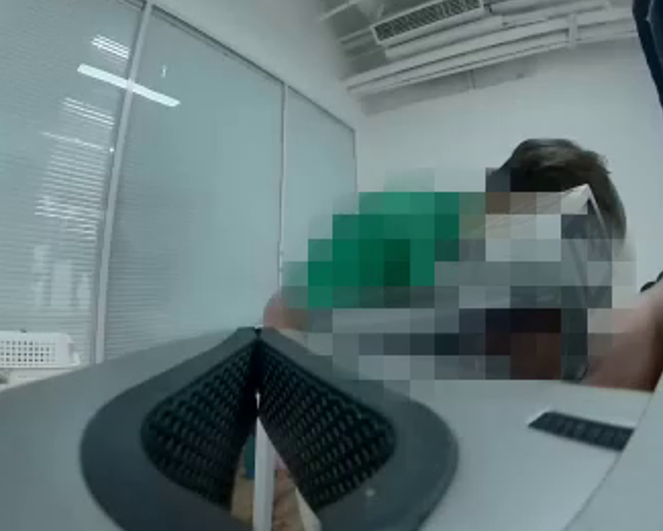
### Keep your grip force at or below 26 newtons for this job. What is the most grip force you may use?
26 newtons.

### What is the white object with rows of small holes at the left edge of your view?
It looks like a white plastic basket.

### If you measured from the camera, would the basket at pixel [5, 356] or the spot at pixel [141, 143] be closer?
the basket at pixel [5, 356]

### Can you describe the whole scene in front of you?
Your two dark, textured gripper fingers reach over a pale tabletop in a white room with glass panels and blinds on the left. A dark-haired person is across the table, mostly hidden by a pixelated area with green and grey patches. A white perforated basket sits at the left edge, and pipes and a vent run along the ceiling.

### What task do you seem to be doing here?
Unclear; perhaps handling something at a table.

